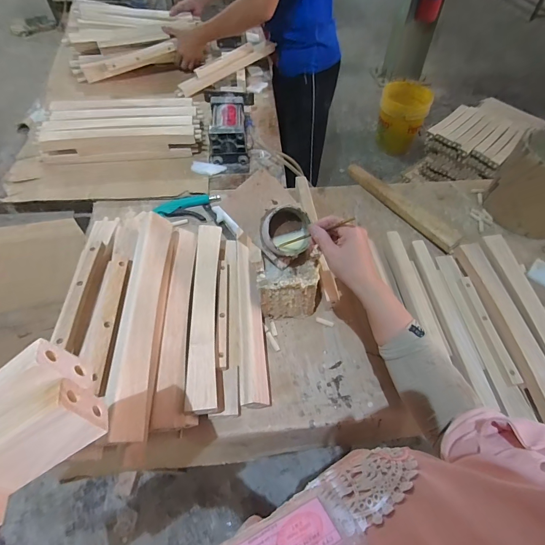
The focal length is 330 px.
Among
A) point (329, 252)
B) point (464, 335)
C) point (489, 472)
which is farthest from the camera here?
point (464, 335)

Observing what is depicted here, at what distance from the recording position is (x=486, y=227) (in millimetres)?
826

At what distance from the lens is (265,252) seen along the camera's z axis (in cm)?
60.1

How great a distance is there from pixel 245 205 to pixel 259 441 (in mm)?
421

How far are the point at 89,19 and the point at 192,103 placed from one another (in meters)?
0.620

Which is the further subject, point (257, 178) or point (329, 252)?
point (257, 178)

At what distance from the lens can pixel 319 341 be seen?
656 millimetres

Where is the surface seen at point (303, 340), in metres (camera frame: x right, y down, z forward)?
(0.066, 0.138, 0.658)

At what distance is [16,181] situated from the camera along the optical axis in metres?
0.931

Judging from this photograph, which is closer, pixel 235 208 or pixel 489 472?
pixel 489 472

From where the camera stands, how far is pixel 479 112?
5.738ft

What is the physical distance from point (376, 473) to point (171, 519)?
126.2 cm

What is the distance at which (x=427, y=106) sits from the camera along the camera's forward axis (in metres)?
2.189

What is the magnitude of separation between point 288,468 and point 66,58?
172.6 centimetres

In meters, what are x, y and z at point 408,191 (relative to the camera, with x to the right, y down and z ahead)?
(0.400, -0.235, 0.916)

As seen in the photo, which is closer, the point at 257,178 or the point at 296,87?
the point at 257,178

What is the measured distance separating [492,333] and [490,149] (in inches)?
58.45

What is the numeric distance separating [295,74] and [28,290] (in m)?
1.559

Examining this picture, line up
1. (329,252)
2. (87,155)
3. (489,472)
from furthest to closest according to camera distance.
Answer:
(87,155) > (329,252) > (489,472)

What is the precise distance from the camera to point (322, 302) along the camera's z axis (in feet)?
2.302

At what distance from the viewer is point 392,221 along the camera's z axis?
83.5cm

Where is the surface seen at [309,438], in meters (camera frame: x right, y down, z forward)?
(0.070, 0.303, 0.590)

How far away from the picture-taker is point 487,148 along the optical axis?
1.639 meters
